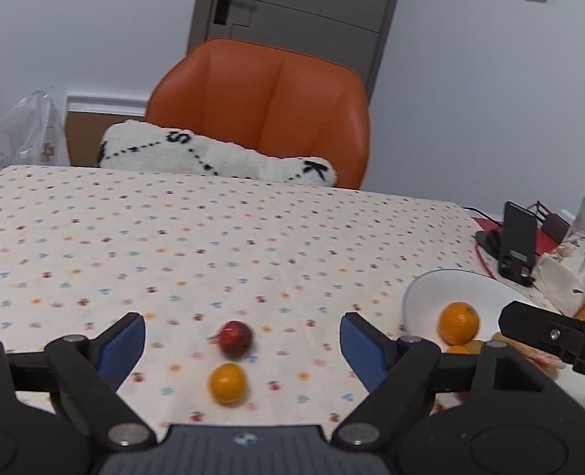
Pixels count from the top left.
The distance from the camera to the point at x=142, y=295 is 29.2 centimetres.
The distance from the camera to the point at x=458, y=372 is 9.2 centimetres.
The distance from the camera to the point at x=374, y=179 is 181.1 centimetres.
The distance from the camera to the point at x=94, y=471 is 4.8 centimetres.
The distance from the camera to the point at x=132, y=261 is 32.4 centimetres.
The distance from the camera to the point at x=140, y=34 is 138.0 centimetres.
